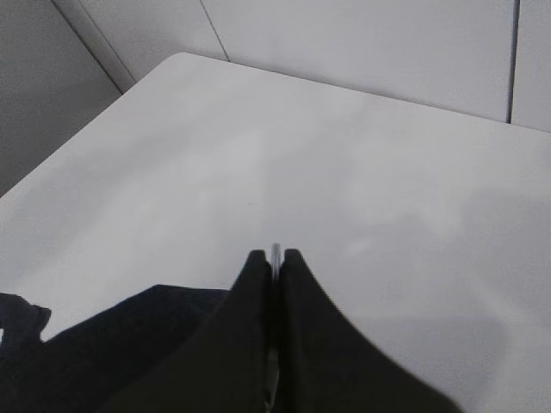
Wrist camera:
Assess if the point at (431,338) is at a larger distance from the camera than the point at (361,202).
No
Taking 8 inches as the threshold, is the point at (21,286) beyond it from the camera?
Yes
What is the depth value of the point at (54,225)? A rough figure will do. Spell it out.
Twenty-one inches
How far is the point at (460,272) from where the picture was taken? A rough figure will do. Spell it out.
Twelve inches
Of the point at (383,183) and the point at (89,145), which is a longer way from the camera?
The point at (89,145)
